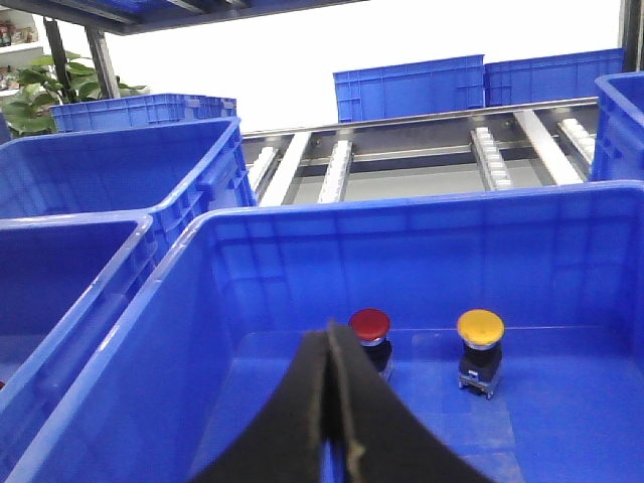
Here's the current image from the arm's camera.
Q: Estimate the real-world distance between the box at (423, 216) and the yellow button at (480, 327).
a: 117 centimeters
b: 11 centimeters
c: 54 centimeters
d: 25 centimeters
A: b
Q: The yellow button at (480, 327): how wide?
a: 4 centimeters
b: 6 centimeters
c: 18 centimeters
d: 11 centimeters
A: a
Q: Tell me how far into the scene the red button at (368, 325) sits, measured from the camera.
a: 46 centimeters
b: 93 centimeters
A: a
